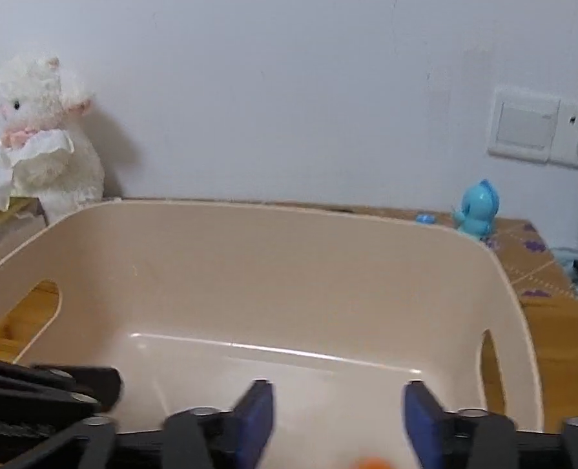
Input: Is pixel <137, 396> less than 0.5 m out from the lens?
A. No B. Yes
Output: B. Yes
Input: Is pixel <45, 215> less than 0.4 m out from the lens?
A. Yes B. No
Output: B. No
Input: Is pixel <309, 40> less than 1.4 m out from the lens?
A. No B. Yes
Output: B. Yes
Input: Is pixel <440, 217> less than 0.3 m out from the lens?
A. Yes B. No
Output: B. No
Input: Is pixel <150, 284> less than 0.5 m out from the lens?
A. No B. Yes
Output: B. Yes
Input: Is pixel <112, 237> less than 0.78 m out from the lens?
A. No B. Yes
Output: B. Yes
